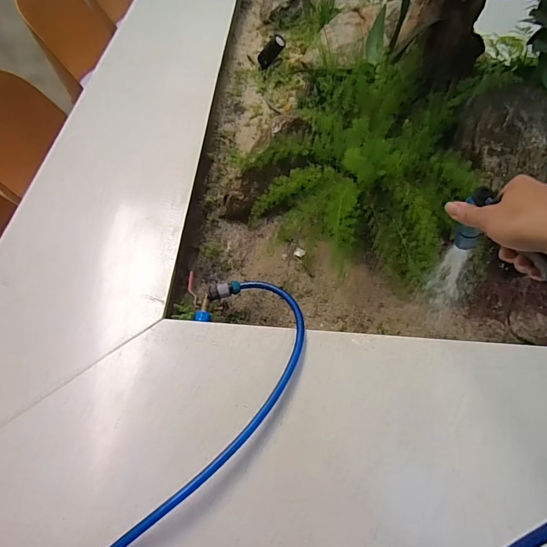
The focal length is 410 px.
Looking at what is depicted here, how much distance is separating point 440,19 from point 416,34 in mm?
63

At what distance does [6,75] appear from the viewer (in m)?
1.25

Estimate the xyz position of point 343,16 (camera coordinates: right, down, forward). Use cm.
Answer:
(23.1, -85.2, 134.8)

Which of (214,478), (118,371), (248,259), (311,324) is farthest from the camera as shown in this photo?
(248,259)

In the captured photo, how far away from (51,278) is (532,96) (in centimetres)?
121.4

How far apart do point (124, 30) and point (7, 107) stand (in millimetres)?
534

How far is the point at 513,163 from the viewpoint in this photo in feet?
3.29

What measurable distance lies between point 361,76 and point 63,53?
4.246 ft

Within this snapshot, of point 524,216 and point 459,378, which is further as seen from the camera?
point 459,378

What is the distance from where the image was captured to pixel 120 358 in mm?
810

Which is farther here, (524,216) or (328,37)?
(328,37)

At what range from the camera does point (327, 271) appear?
1062 mm

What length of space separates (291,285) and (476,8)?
0.85 meters

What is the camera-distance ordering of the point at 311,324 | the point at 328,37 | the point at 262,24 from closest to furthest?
the point at 311,324 < the point at 328,37 < the point at 262,24

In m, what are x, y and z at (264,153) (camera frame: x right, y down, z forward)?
(-0.024, -0.308, 1.042)

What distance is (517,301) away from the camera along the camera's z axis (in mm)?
1032

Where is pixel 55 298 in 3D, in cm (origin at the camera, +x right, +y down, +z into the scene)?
(-46.3, 5.2, 86.2)

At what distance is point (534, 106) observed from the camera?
99.8cm

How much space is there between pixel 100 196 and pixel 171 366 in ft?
1.61

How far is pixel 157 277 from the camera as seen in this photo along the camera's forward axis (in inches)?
36.36

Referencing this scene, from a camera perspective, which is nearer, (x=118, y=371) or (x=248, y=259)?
(x=118, y=371)

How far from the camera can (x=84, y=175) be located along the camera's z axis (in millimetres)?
1031

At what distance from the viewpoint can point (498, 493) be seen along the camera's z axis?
0.72 m
